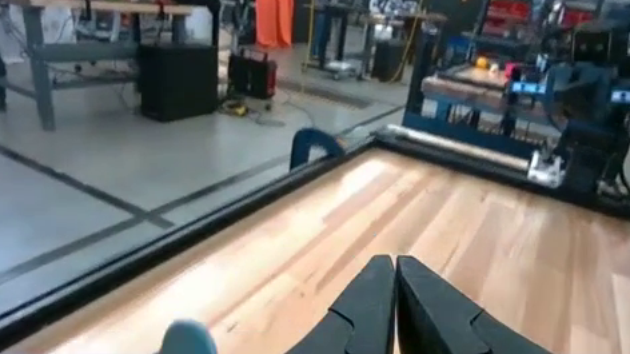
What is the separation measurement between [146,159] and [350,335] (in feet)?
10.03

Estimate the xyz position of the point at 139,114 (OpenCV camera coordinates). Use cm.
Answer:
(-145.0, -51.5, 378.8)

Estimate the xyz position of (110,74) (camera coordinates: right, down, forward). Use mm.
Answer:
(-1710, -857, 3861)

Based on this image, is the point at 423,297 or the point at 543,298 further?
the point at 543,298

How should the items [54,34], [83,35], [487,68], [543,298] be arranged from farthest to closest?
1. [83,35]
2. [54,34]
3. [487,68]
4. [543,298]

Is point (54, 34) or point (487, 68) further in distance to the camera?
point (54, 34)

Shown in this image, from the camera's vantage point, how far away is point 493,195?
66.3 centimetres

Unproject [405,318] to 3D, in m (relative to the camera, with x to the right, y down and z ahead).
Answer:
(0.018, 0.028, 0.083)

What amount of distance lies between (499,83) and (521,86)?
1406mm

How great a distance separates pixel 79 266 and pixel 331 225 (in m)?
1.65

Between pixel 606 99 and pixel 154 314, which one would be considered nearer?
pixel 154 314

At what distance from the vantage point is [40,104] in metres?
3.25

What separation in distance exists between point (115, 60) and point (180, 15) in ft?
2.16

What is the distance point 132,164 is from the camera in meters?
2.83

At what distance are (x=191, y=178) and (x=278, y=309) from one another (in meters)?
2.46

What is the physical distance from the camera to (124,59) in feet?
12.15

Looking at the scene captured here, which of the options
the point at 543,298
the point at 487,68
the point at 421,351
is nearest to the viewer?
the point at 421,351

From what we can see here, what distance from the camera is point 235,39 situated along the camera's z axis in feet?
15.94

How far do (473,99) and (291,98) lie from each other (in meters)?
3.38

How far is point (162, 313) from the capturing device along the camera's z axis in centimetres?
35.6

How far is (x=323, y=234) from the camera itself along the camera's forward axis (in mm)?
500

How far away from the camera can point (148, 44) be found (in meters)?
3.56

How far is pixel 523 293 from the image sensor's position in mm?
426
